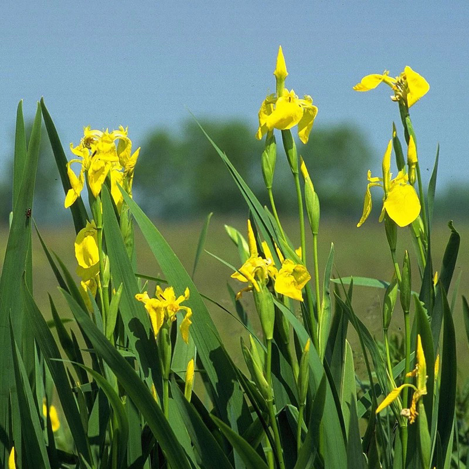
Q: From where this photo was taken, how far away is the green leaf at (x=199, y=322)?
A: ~110.0 centimeters
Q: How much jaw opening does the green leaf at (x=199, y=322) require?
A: ~2.5 centimeters
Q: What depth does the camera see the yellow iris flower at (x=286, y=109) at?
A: ~109.2 centimeters
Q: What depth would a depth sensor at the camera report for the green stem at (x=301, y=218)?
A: ~108.5 centimeters
